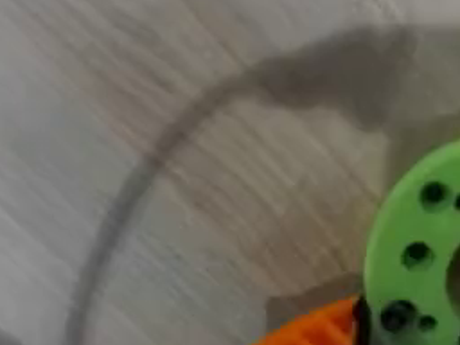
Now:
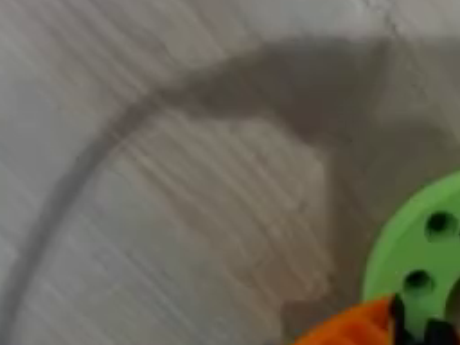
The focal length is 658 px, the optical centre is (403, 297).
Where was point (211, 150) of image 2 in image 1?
[211, 133]
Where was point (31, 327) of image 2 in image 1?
[59, 314]
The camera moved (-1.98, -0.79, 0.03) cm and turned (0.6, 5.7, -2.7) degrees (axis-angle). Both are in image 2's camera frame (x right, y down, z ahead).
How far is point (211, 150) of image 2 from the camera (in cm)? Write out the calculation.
In image 1: (211, 133)
Lens distortion: small
With the camera's turn undone = (211, 133) rotated by (-0.6, -5.7, 2.7) degrees = (146, 124)
Shift in x = 146 - 211 = -65 px
Pixels from centre = 146 - 403 = -257 px
Depth = (focal length * move right - pixels from centre * move ahead) / shift = (658 * (-1.98) - (-257) * 0.03) / (-65) = (-1302.84 - (-7.71)) / (-65) = -1295.13 / (-65) = 19.9 cm
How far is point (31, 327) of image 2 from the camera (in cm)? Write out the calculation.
In image 1: (59, 314)
Lens distortion: small
With the camera's turn undone = (59, 314) rotated by (-0.6, -5.7, 2.7) degrees = (-30, 303)
Shift in x = -30 - 31 = -61 px
Pixels from centre = -30 - 403 = -433 px
Depth = (focal length * move right - pixels from centre * move ahead) / shift = (658 * (-1.98) - (-433) * 0.03) / (-61) = (-1302.84 - (-12.99)) / (-61) = -1289.85 / (-61) = 21.1 cm
